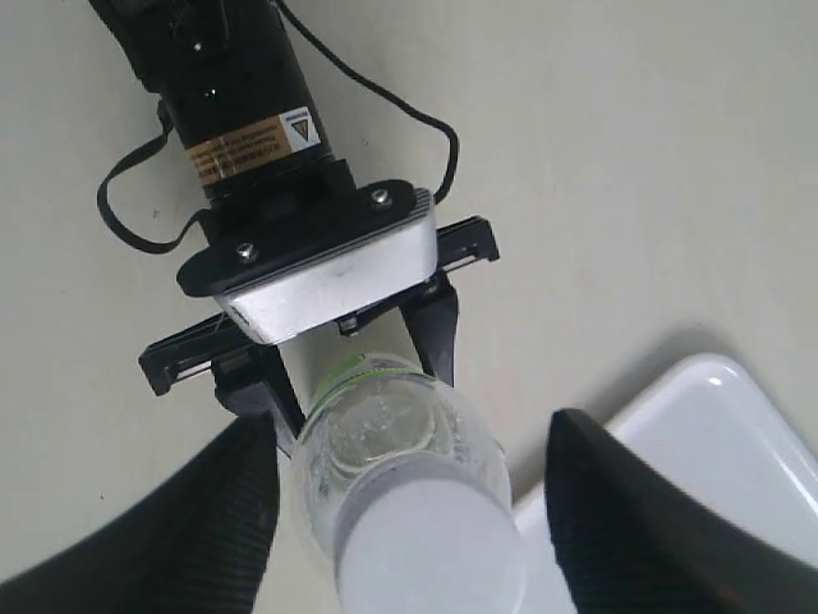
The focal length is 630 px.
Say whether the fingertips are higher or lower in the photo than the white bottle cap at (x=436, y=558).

higher

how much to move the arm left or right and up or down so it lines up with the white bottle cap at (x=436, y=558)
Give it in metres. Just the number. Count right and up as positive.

[+0.004, -0.023]

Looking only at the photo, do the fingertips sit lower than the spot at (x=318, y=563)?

no

